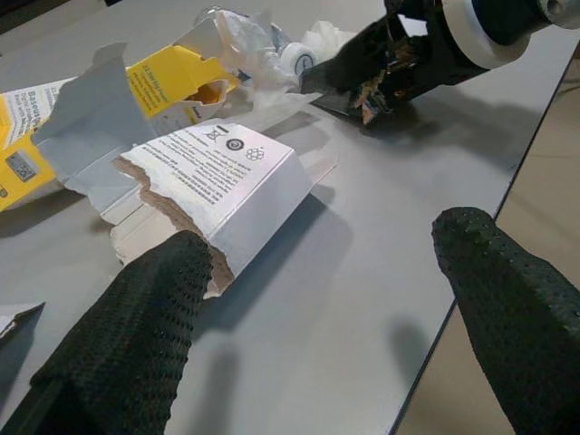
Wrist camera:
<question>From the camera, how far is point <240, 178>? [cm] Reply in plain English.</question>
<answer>Point <240, 178> sits about 18.0 cm away.</answer>
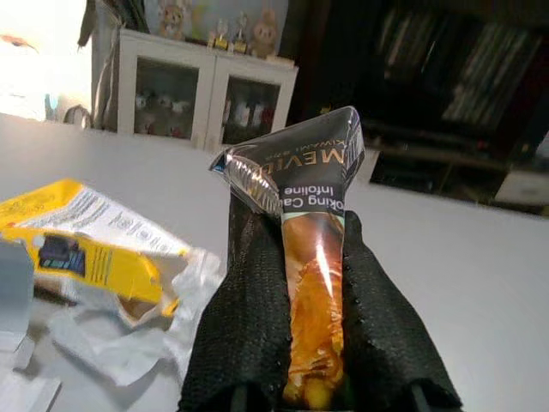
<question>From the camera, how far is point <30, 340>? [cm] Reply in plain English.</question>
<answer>Point <30, 340> sits about 21.4 cm away.</answer>
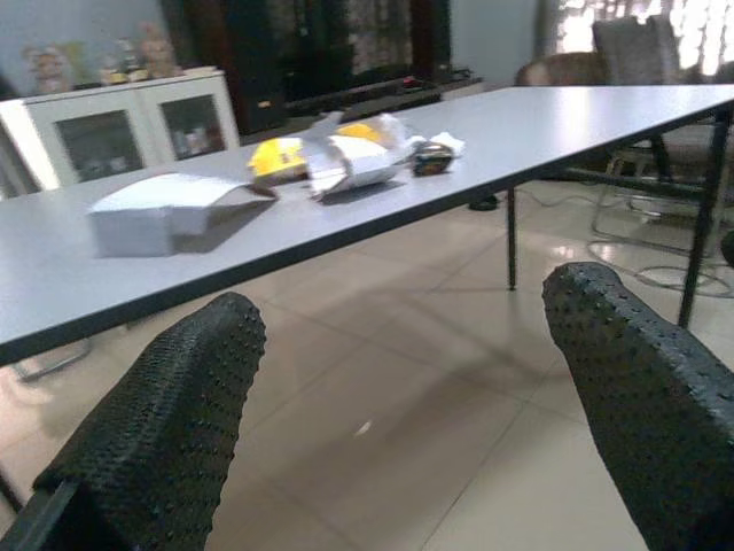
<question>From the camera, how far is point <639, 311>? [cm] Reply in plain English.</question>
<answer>Point <639, 311> sits about 8.1 cm away.</answer>
